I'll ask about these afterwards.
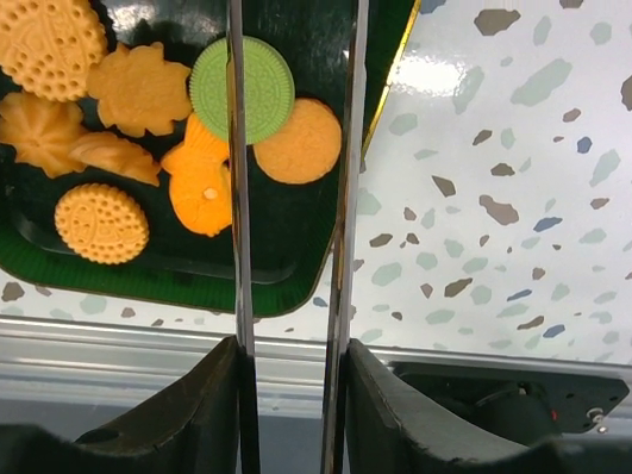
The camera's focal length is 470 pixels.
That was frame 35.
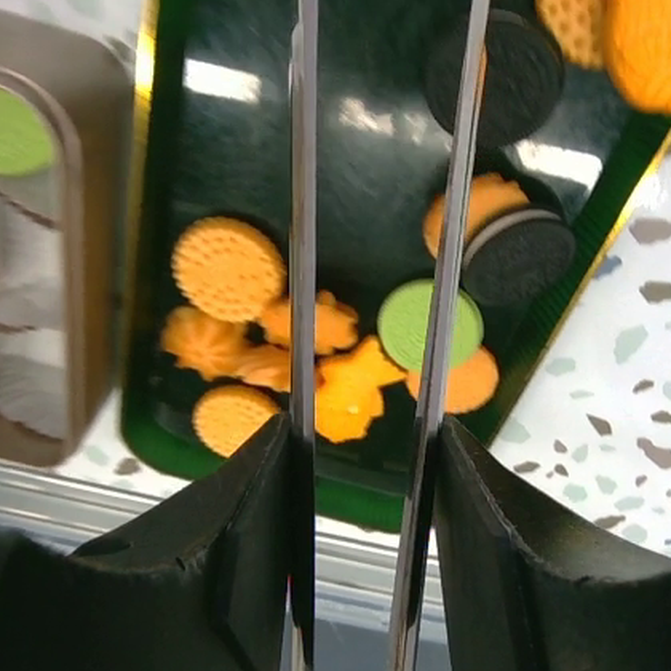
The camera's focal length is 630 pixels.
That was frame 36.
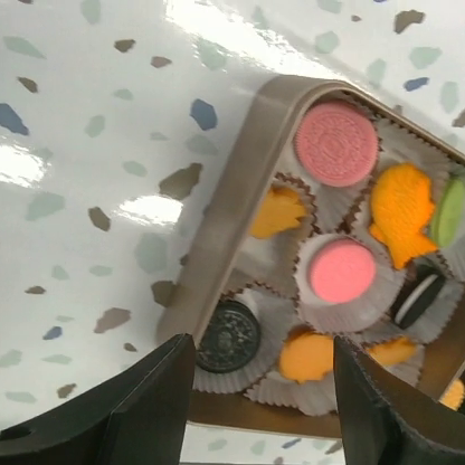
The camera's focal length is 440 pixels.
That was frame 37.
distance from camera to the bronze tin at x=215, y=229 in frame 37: 22.0cm.
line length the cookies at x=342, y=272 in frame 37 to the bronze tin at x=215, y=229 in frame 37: 9.5cm.
